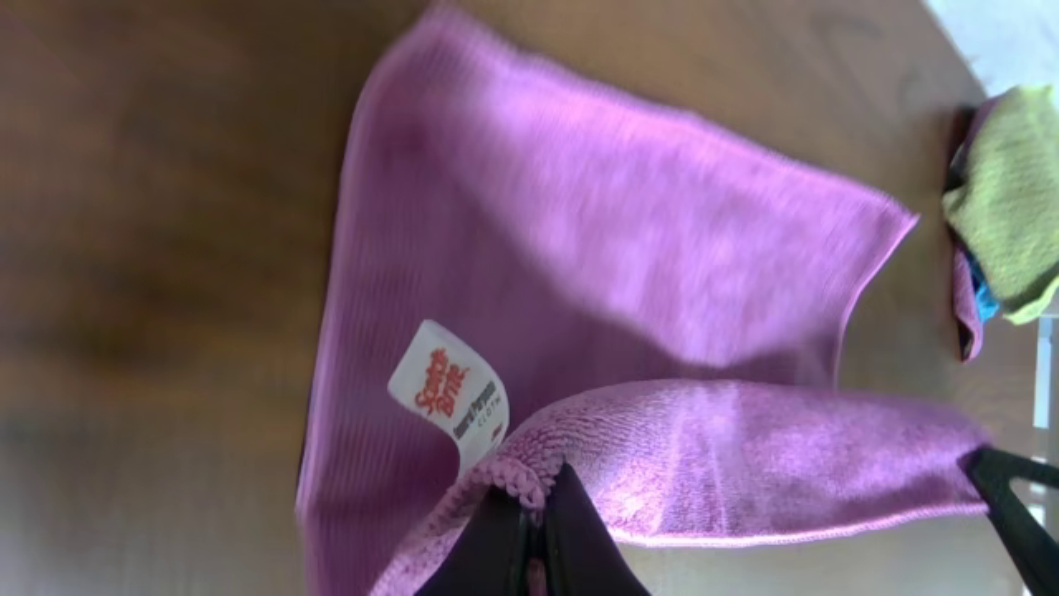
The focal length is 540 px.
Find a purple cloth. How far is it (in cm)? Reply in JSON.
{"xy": [631, 250], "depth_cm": 21.7}
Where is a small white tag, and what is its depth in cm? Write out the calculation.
Position in the image: (447, 386)
Opposite edges: (423, 416), (485, 362)
Size in the image = √((485 − 423)² + (416 − 362)²) = 82 px
Actual size ≈ 2.6 cm
Distance = focal length × actual size ÷ size in the image = 540 × 2.6 ÷ 82 = 17.1 cm
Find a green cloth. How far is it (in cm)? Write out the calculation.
Position in the image: (1001, 209)
Opposite edges: (1001, 98), (1001, 302)
Size in the image = 302 − 98 = 204 px
Actual size ≈ 17.7 cm
Distance = focal length × actual size ÷ size in the image = 540 × 17.7 ÷ 204 = 46.9 cm
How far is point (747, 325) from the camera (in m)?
0.27
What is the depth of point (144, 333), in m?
0.12
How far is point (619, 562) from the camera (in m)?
0.06
